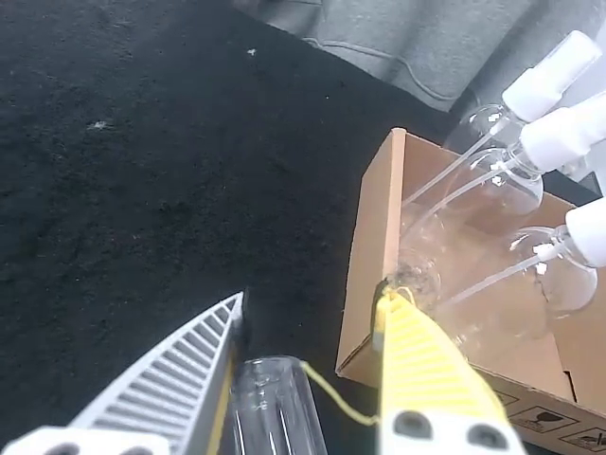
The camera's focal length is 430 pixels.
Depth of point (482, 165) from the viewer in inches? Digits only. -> 8.5
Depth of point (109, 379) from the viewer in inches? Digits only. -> 7.4
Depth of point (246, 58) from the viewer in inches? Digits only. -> 15.5
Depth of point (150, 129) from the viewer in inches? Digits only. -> 11.7
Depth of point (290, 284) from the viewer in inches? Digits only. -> 9.9
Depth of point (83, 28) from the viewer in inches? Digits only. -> 13.4
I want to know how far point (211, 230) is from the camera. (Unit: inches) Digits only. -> 10.1
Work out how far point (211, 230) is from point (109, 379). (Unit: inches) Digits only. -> 3.9
